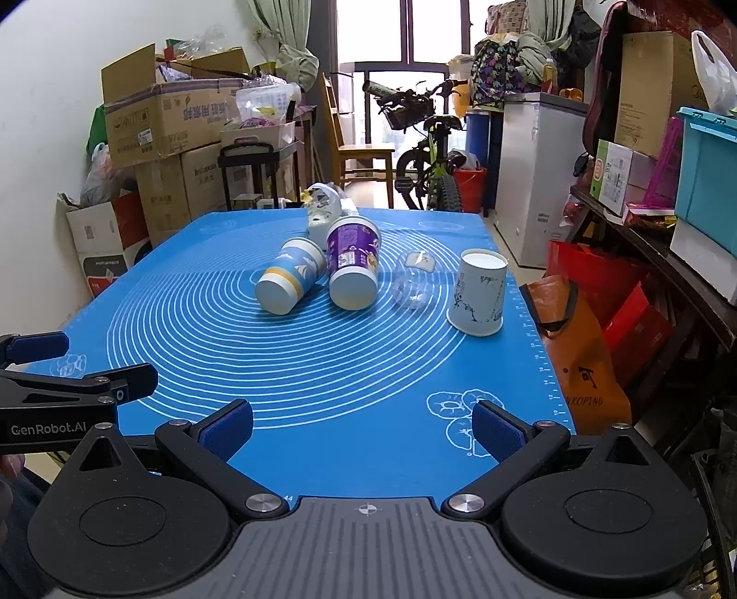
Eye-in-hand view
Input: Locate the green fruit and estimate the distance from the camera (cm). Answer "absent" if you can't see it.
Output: absent
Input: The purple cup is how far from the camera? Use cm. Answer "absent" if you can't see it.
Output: 39.7
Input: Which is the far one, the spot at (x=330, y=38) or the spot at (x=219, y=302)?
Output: spot at (x=330, y=38)
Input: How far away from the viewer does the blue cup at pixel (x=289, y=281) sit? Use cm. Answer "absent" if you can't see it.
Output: 39.8
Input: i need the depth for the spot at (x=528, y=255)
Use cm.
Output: 150.4
